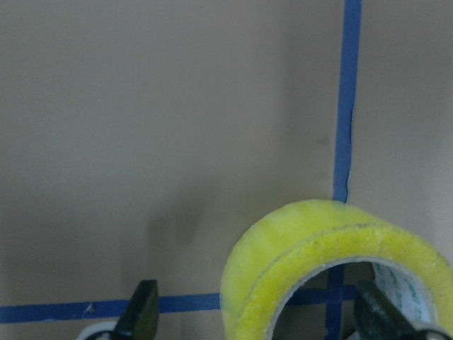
In the plane at right angles to the fingers, the tool must move to align with the tape by 22 mm to the right and 30 mm up.
